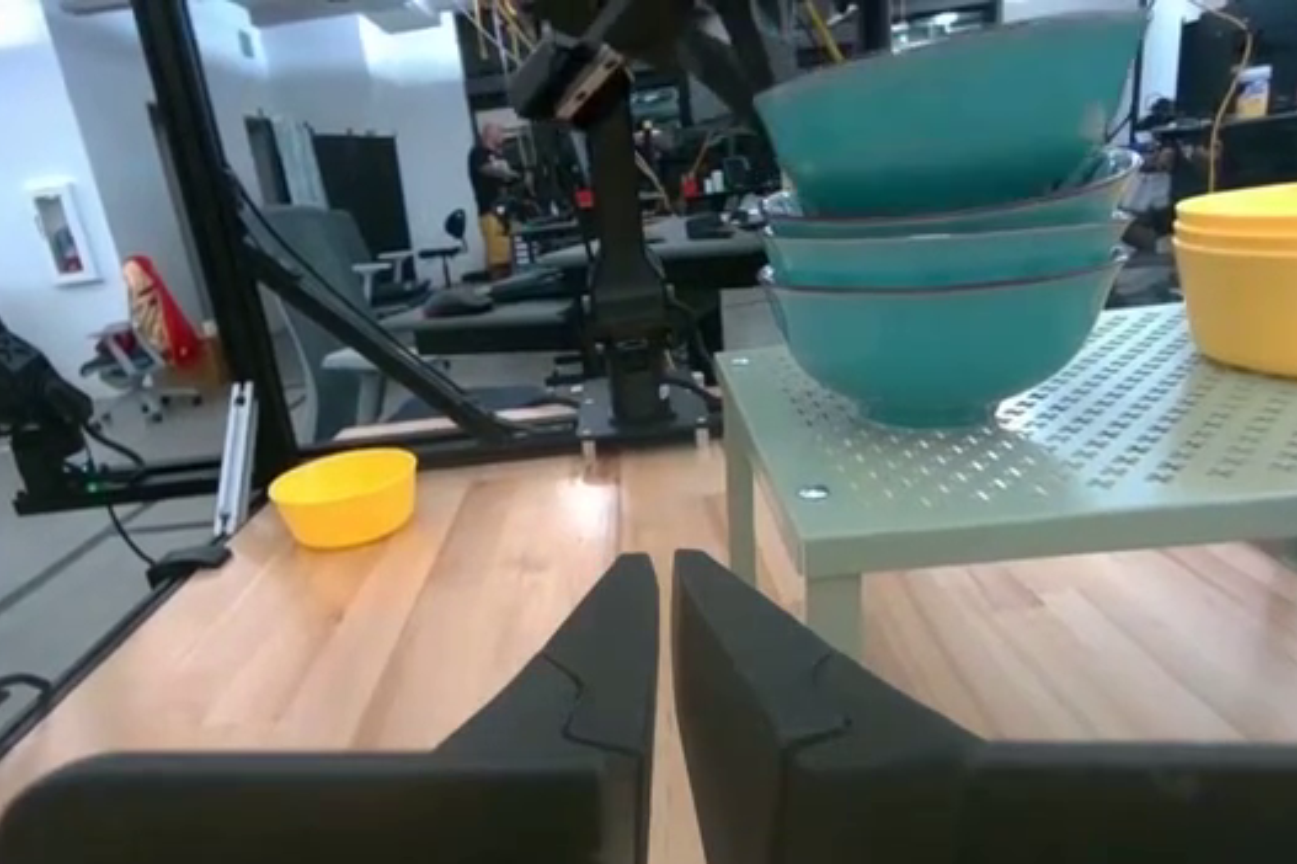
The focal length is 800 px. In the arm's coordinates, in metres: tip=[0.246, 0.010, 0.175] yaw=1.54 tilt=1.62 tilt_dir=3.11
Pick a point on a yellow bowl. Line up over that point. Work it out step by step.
Yellow bowl: pixel (1281, 308)
Going straight down, the gripper lands: below the image
Error right in the image ≈ 0.225 m
Error up in the image ≈ 0.174 m
Image right, in the arm's axes = (cos(yaw), sin(yaw)) = (cos(1.54), sin(1.54)) = (0.031, 1.000)
Image up, in the arm's axes = (-sin(yaw), cos(yaw)) = (-1.000, 0.031)
Move = error right * image right + error up * image up = 0.225 * (0.031, 1.000) + 0.174 * (-1.000, 0.031) = (-0.167, 0.230) m
Target = tip + move = (0.246, 0.010) + (-0.167, 0.230) = (0.079, 0.240) m
Length of the move = sqrt((-0.167)^2 + 0.230^2) = 0.284 m
Lined up before the move (within 0.02 m)? 0.284 >= 0.02, so no
